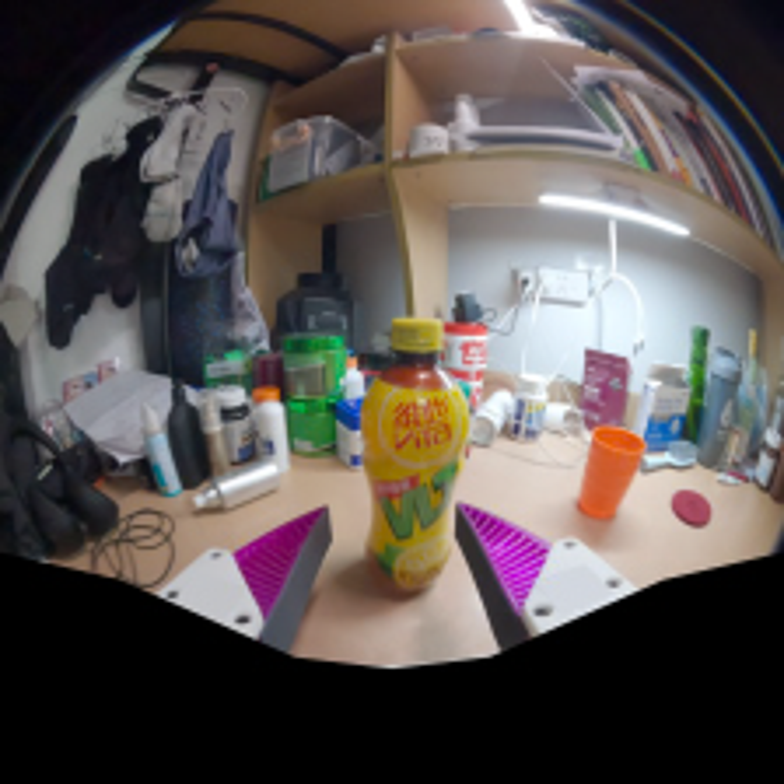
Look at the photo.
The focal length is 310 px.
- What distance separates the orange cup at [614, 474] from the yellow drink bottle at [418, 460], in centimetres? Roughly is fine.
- ~25 cm
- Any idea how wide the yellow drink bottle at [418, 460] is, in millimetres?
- ~58 mm
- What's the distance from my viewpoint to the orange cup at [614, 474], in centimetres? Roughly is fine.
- ~26 cm
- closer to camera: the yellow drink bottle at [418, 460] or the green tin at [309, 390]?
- The yellow drink bottle
